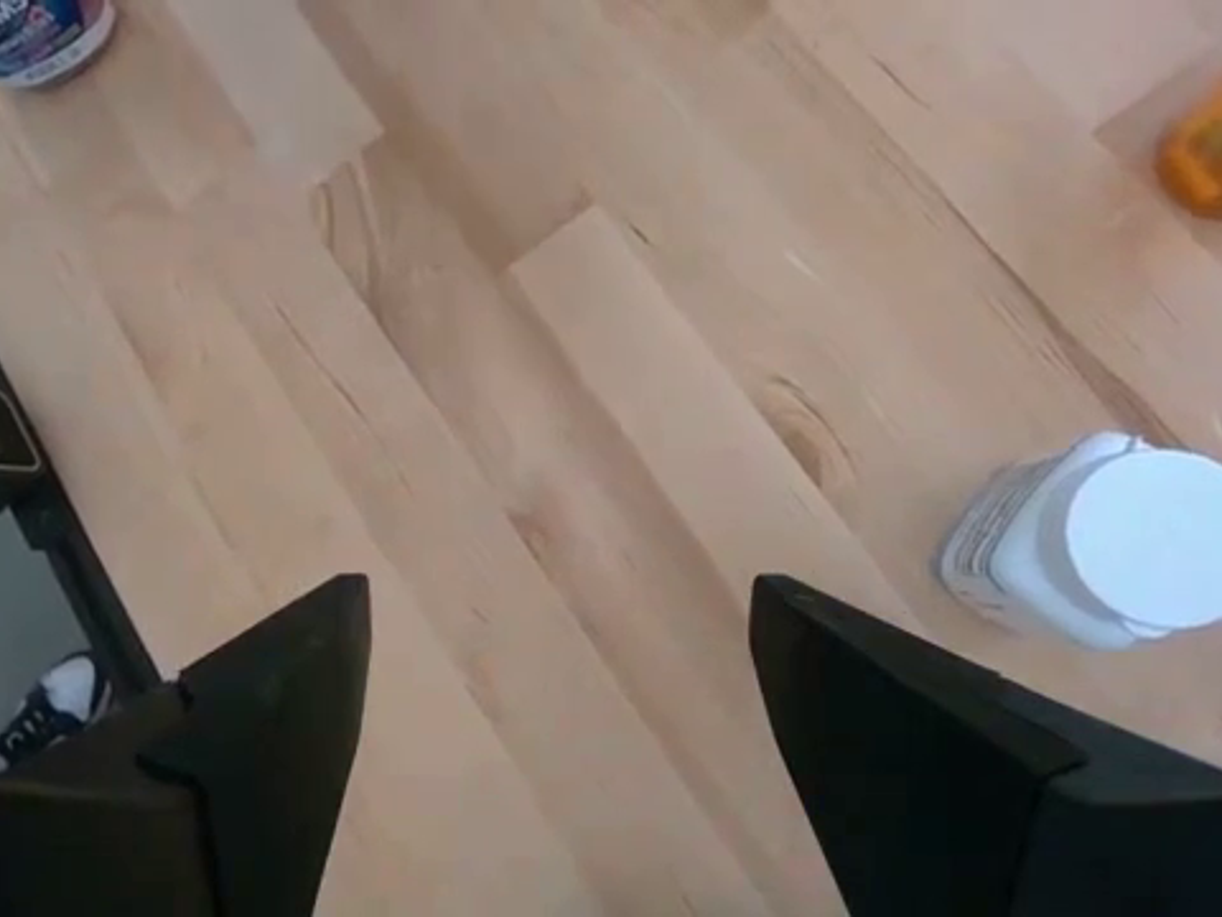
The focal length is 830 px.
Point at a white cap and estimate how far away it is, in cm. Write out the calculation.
Pixel: (1164, 520)
Opposite edges: (1145, 453), (1189, 628)
Size in the image = √((1189 − 1145)² + (628 − 453)²) = 180 px
True size ≈ 3.8 cm
Depth = focal length × true size ÷ size in the image = 830 × 3.8 ÷ 180 = 17.5 cm
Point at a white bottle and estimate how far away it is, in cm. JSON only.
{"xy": [1106, 551], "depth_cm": 18.1}
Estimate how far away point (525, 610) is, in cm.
29.4
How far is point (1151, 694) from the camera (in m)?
0.246
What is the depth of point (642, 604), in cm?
28.5
